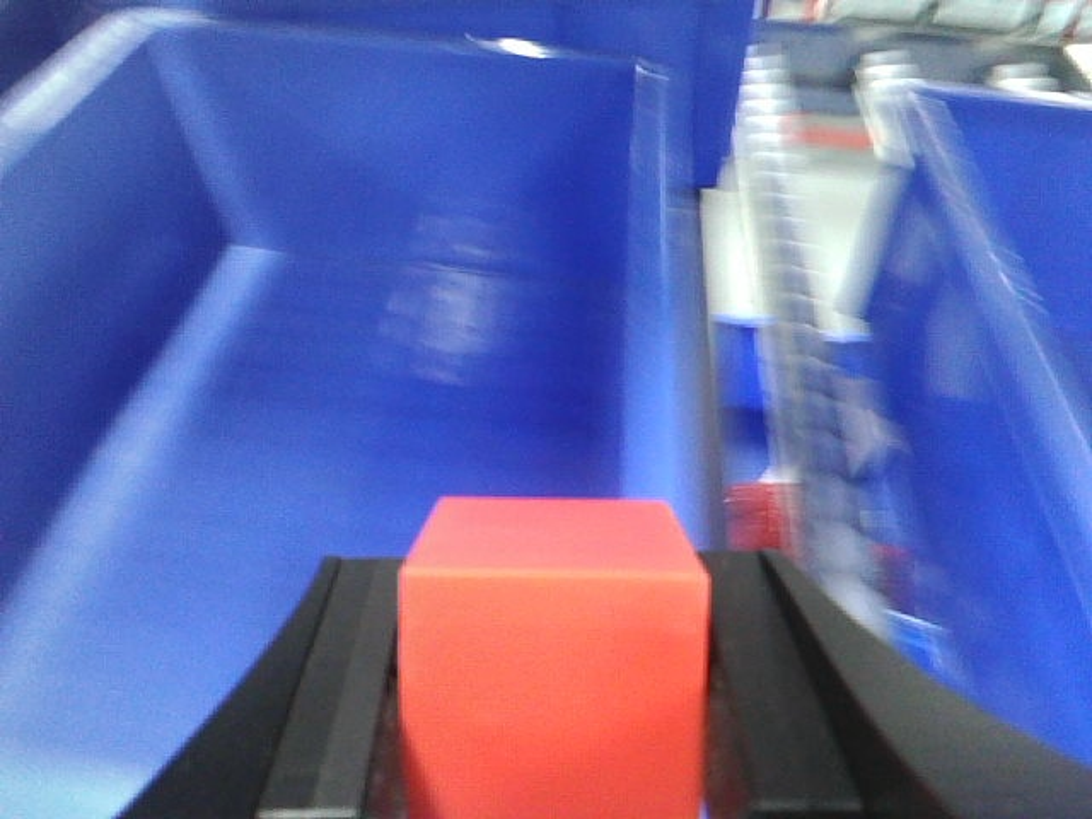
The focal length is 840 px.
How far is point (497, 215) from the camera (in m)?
0.608
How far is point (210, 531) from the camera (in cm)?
46.4
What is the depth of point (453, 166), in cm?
58.7
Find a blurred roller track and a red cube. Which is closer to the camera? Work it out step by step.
Blurred roller track: at (802, 393), depth ~ 57.7 cm
Red cube: at (555, 685), depth ~ 9.1 cm
Depths: 9.1 < 57.7
Closer to the camera: red cube
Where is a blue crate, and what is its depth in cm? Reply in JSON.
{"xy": [343, 393], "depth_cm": 54.4}
